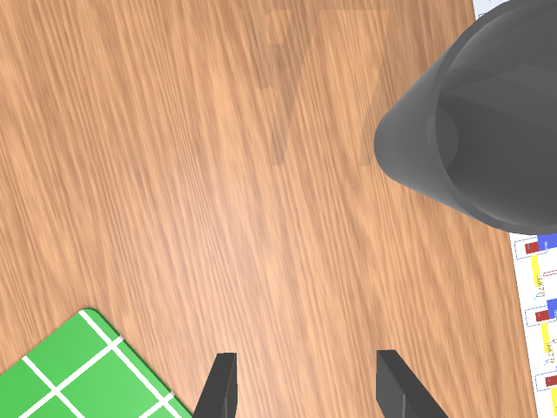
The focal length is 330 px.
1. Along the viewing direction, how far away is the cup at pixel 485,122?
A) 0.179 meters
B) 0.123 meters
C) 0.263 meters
A)
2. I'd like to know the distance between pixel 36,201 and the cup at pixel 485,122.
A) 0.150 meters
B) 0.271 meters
B)
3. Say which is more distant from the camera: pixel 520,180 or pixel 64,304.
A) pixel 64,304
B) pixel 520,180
A)
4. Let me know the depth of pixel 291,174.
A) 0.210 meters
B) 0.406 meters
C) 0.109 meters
A)
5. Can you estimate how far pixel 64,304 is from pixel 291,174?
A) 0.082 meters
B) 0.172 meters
B)
